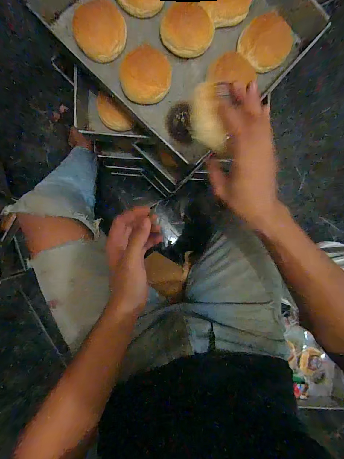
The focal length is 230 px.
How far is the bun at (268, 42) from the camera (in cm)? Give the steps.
Endpoints: (247, 60), (287, 22)
Actual size ≈ 11.8 cm
Size in pixels = sqrt((287 - 247)^2 + (60 - 22)^2) = 55 px
Distance from the camera = focal length * actual size / size in pixels = 230 * 11.8 / 55 = 49.3 cm
